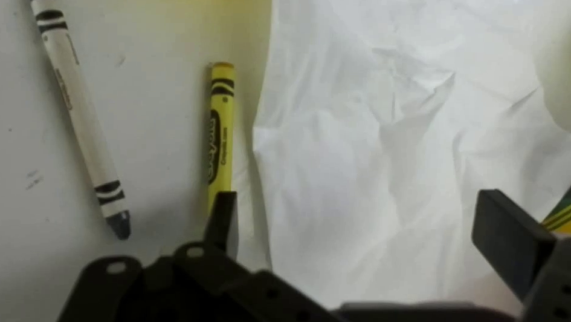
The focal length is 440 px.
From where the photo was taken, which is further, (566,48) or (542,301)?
(566,48)

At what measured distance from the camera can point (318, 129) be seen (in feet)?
0.644

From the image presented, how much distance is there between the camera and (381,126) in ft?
0.695

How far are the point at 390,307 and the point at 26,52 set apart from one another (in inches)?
5.53

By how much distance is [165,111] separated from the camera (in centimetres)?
16.8

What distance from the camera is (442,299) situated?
21.3 centimetres

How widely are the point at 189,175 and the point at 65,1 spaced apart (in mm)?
77

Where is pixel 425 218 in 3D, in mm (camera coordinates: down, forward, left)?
(27, 214, -67)

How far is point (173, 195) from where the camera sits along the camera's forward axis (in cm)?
16.5

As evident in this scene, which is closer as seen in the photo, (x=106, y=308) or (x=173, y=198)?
(x=106, y=308)

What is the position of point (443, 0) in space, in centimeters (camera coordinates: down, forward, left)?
(-8.7, 24.1, -8.6)

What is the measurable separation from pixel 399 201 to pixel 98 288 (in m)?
0.146

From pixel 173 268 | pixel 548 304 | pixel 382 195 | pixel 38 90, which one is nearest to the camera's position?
pixel 548 304

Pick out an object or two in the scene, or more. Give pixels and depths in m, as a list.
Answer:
- bench [24, 276]: 0.141 m

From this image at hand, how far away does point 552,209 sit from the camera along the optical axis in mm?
227

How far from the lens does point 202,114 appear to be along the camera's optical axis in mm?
174

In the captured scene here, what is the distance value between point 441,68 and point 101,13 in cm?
16.7

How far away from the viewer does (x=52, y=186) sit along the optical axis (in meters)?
0.148
